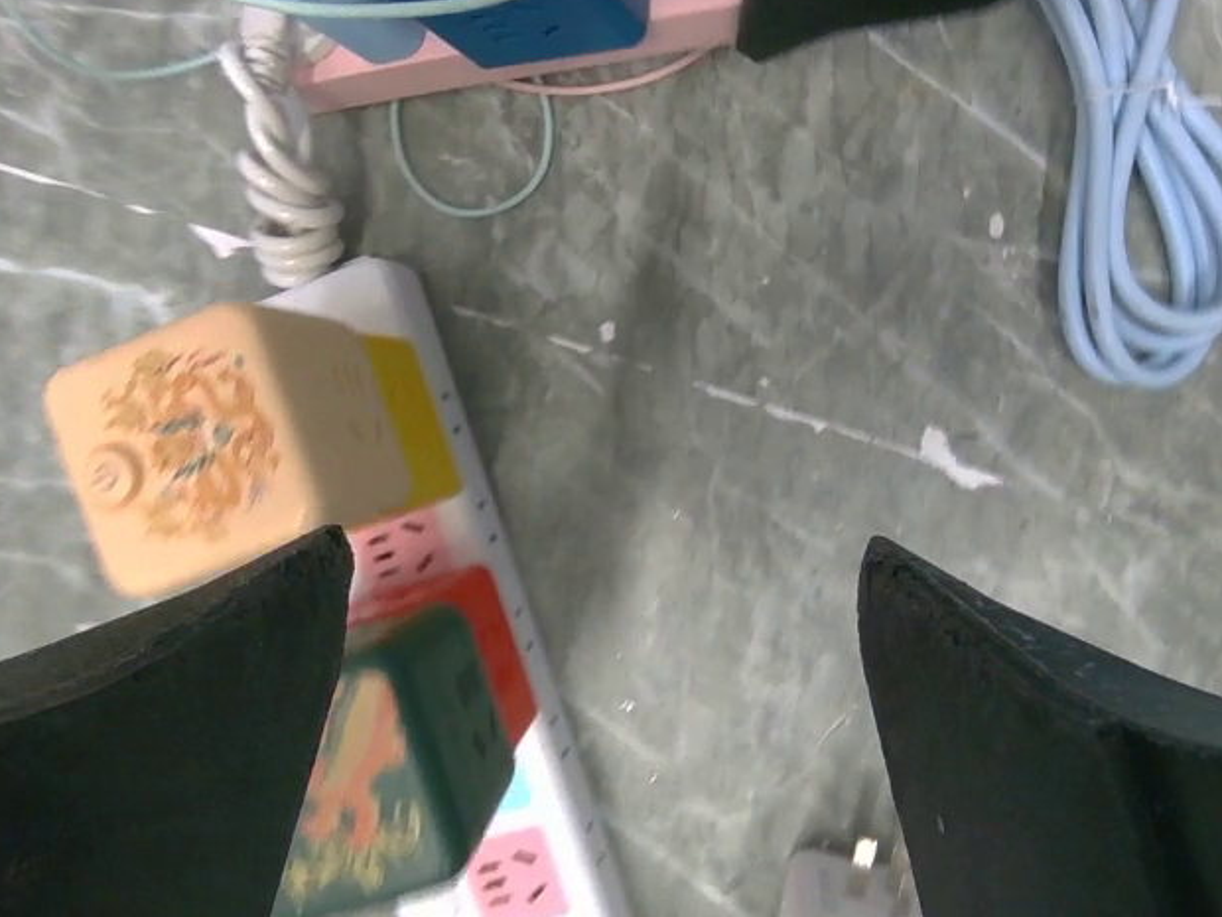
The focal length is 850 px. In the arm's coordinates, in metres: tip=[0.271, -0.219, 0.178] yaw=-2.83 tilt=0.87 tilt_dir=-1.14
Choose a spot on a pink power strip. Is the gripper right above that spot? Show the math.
Pink power strip: pixel (428, 77)
Where the gripper would land: (687, 486)
Offset right in the image: about -0.088 m
Offset up in the image: about 0.142 m
Image right, in the arm's axes = (cos(yaw), sin(yaw)) = (cos(-2.83), sin(-2.83)) = (-0.952, -0.307)
Image up, in the arm's axes = (-sin(yaw), cos(yaw)) = (0.307, -0.952)
Move = offset right * image right + offset up * image up = -0.088 * (-0.952, -0.307) + 0.142 * (0.307, -0.952) = (0.127, -0.108) m
Target = tip + move = (0.271, -0.219) + (0.127, -0.108) = (0.398, -0.327) m
Distance to move = sqrt(0.127^2 + (-0.108)^2) = 0.167 m
Lined up (within 0.02 m)? 0.167 >= 0.02, so no
